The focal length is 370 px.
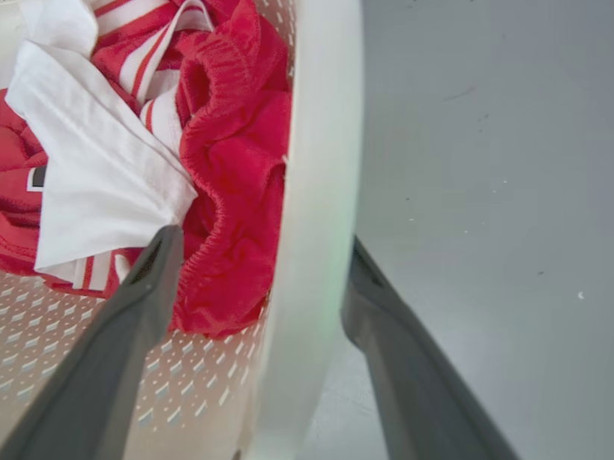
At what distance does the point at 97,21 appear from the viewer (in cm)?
18.7

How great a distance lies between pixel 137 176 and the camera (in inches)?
6.88

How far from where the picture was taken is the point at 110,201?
17.7 cm

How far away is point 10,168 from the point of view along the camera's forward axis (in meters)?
0.20

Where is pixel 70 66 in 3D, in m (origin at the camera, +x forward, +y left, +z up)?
(0.174, 0.123, 0.086)

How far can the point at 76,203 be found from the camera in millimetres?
178

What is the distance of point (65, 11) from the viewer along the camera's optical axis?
0.18 metres

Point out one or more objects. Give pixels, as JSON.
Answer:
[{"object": "red cloth", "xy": [227, 173]}]

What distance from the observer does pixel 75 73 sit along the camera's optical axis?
174 millimetres

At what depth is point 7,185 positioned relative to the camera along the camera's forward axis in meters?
0.19

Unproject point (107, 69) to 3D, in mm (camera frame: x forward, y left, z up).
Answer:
(188, 110, 90)
